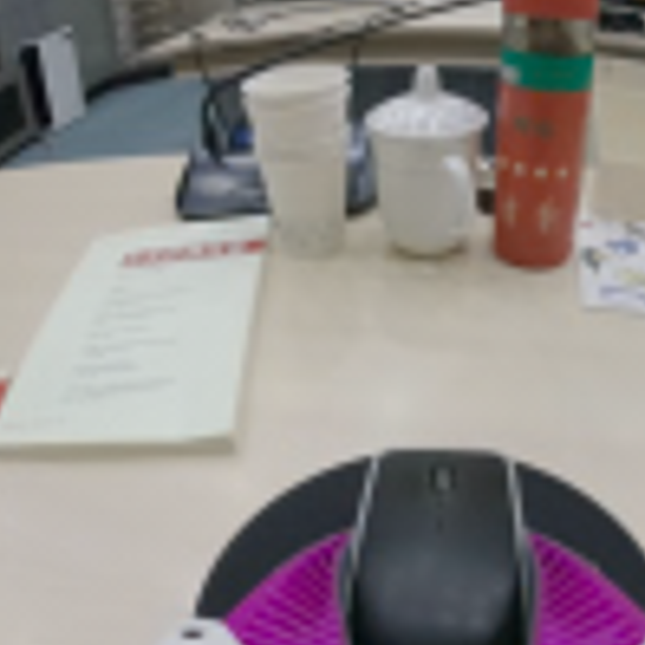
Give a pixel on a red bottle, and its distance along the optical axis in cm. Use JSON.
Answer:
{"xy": [550, 120], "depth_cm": 34.3}

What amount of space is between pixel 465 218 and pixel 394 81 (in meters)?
1.291

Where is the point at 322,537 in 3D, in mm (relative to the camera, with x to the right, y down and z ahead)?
(-3, 101, 257)

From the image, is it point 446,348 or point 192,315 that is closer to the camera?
point 446,348

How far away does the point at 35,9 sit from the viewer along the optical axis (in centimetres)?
365.6

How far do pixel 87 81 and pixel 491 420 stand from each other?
5.197 metres

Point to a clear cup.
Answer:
[302, 159]

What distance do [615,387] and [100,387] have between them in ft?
1.063

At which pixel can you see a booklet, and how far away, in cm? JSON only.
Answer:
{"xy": [140, 335], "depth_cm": 39.2}

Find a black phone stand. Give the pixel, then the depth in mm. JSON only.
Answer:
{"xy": [224, 172], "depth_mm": 553}

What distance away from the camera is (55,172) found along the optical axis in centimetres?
75.8

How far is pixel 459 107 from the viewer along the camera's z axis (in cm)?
38.7

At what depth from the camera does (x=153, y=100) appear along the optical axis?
4.009 meters

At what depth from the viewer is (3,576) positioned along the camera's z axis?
0.254 m

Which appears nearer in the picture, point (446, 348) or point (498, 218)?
point (446, 348)

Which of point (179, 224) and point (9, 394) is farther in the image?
point (179, 224)

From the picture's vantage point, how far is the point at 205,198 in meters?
0.540

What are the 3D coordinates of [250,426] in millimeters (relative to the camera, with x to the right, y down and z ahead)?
(-43, 59, 325)

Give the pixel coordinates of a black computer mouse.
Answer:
(439,609)

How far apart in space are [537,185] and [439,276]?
10.0cm

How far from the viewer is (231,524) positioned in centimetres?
27.3

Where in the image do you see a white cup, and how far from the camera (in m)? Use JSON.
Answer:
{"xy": [420, 159], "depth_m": 0.380}

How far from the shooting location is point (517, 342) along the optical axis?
1.154 feet
